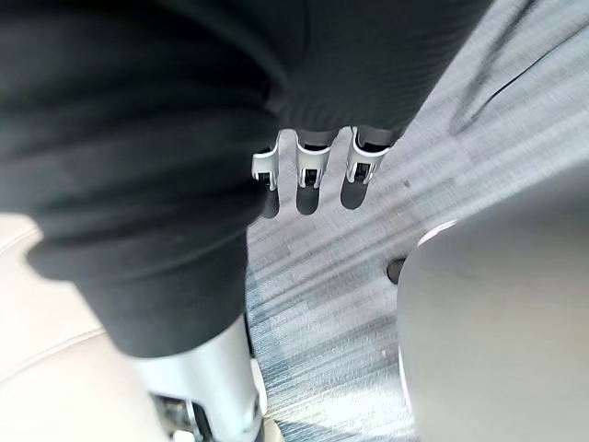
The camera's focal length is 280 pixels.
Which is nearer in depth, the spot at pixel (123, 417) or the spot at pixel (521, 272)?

Should be the spot at pixel (521, 272).

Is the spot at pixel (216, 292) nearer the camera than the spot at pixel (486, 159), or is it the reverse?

The spot at pixel (216, 292) is nearer.

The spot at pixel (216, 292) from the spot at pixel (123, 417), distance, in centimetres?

It comes to 37.2 centimetres.

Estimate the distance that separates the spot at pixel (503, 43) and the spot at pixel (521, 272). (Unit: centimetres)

About 68.5 centimetres, straight-line.

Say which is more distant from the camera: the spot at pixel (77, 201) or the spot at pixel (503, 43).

My answer is the spot at pixel (503, 43).

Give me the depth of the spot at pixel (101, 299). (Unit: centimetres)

I'd say 6.0 centimetres.

